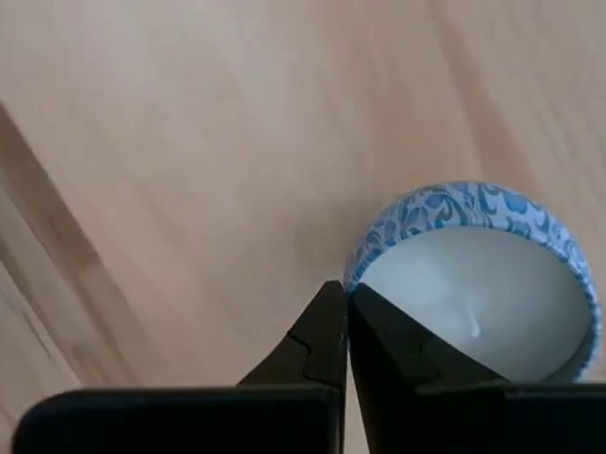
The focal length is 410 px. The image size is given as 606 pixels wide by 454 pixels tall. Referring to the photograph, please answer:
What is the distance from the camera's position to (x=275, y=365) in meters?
0.06

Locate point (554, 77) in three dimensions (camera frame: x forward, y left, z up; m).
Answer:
(0.116, -0.073, 0.043)

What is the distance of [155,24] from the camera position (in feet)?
0.45

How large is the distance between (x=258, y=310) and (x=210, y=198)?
4.4 centimetres

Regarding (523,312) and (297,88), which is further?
(297,88)

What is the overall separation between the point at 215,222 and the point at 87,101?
6.3cm

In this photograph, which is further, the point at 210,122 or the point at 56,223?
the point at 56,223

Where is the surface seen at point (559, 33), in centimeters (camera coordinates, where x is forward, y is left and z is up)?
(11.4, -7.3, 5.5)

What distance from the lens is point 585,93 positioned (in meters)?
0.12

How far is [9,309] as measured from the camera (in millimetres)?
360

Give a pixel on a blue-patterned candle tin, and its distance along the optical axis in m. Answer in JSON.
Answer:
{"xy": [482, 296], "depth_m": 0.102}

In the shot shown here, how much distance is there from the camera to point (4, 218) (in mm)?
343

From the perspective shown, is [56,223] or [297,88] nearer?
[297,88]

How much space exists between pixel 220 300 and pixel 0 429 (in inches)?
15.02

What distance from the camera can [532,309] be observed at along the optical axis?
10.1cm

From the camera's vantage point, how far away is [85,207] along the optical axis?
0.514 ft

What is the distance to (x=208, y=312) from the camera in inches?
6.05
